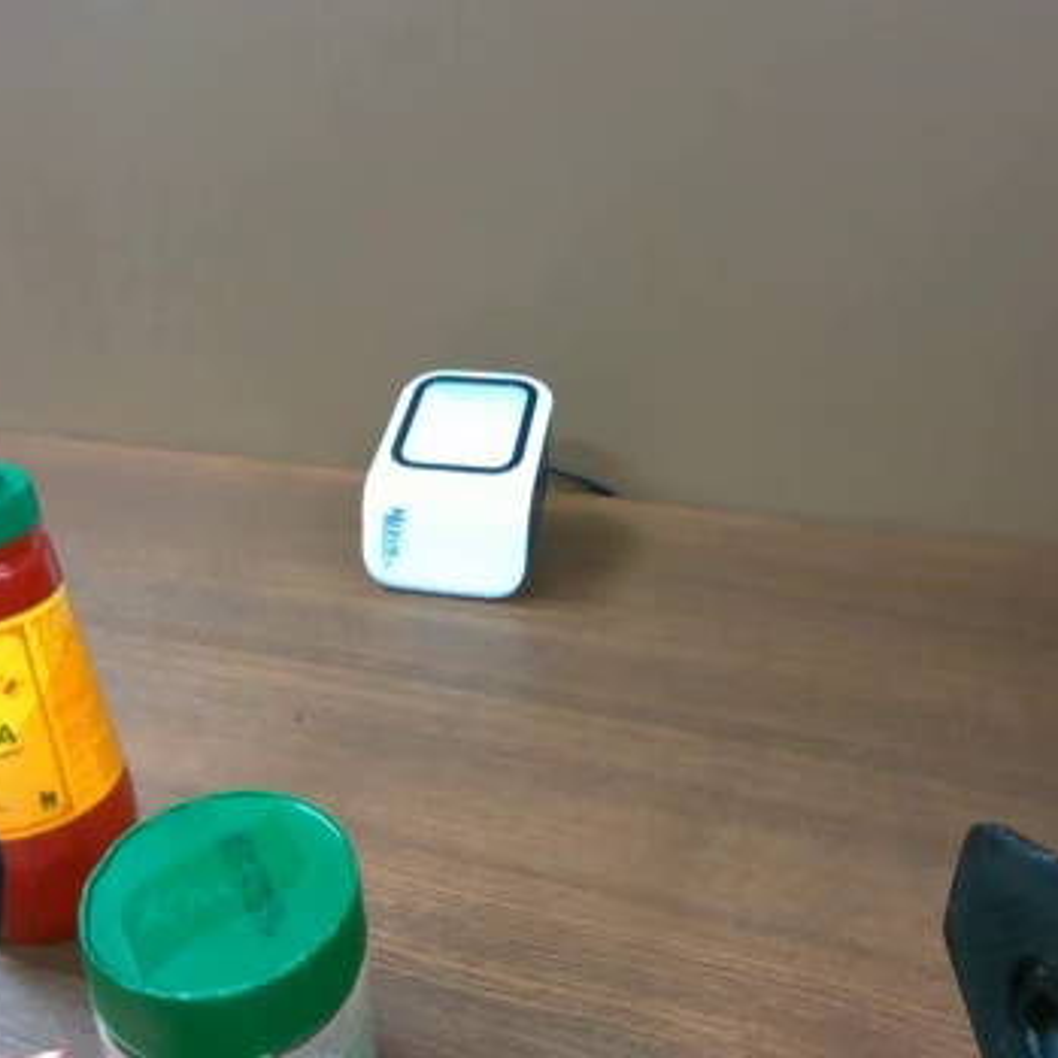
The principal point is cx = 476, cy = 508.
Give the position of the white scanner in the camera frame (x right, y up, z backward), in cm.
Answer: [-1.0, 1.1, -51.3]
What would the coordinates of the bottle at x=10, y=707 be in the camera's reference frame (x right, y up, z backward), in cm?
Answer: [-13.4, -5.7, -28.2]
